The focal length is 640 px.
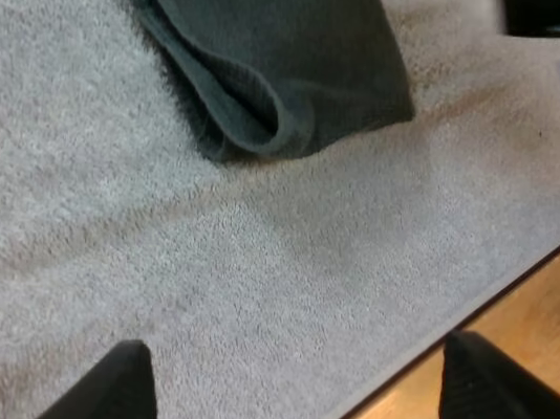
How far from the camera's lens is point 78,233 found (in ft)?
0.934

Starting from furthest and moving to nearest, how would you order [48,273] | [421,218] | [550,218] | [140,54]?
[550,218] > [421,218] > [140,54] > [48,273]

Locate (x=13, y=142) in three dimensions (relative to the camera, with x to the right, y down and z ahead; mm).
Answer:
(-116, -29, 279)

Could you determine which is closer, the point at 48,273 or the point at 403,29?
the point at 48,273

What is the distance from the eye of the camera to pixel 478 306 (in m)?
0.418

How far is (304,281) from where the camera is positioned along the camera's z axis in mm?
347

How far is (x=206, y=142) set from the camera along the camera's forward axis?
1.085 feet

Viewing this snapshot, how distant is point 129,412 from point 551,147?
18.76 inches

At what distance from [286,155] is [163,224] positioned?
77mm

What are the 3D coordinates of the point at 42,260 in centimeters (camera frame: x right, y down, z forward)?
(-10.2, 2.2, 27.4)

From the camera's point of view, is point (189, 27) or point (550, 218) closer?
point (189, 27)

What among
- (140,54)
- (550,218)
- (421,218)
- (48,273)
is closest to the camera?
(48,273)

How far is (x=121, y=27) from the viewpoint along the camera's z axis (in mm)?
320

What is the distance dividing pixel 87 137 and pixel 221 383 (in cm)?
13.3

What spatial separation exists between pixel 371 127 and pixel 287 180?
7.2 cm

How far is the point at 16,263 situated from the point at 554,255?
374 mm

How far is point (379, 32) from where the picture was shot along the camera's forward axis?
0.396 m

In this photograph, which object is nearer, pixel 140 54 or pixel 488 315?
pixel 140 54

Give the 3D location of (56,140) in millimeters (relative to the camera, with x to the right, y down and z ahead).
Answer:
(-101, -31, 289)

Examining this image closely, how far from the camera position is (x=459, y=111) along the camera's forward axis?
450mm

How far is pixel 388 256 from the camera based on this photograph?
0.385 meters

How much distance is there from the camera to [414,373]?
37.0 centimetres

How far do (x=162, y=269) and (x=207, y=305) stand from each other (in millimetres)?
29
